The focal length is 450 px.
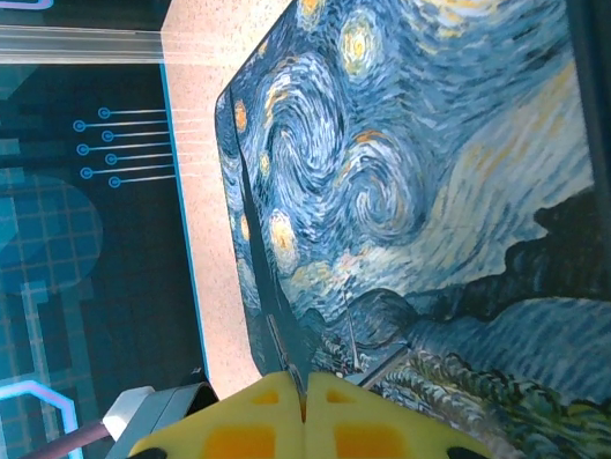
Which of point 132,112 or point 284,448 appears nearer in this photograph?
point 284,448

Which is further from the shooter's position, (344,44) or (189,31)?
(189,31)

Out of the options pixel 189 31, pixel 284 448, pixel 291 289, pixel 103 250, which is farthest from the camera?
pixel 103 250

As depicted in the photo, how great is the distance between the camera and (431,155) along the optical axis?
0.087 meters

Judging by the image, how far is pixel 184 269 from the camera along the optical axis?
0.767m

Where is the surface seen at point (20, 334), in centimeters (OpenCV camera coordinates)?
(-42.4, 15.6, 65.9)

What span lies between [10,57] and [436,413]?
765mm

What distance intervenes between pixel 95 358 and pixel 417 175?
740mm

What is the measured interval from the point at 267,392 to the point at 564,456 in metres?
0.049

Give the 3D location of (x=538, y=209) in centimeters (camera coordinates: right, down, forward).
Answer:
(3.5, -0.3, 6.9)

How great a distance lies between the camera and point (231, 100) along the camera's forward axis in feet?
0.565

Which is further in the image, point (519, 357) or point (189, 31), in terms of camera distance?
point (189, 31)

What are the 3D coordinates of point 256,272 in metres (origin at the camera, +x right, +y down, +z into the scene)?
(-0.019, 0.017, 0.179)

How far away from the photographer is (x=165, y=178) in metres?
0.753

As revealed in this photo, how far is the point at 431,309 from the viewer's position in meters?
0.093

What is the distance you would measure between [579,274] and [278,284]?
4.39 inches

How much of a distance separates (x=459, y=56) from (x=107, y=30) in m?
0.741

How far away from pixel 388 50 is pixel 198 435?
0.080 metres

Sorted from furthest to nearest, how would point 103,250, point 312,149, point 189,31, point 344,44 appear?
1. point 103,250
2. point 189,31
3. point 312,149
4. point 344,44

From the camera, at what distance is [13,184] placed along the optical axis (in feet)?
2.152

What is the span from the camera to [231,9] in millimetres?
388

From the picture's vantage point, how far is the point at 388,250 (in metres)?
0.104

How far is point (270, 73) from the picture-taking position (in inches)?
5.62
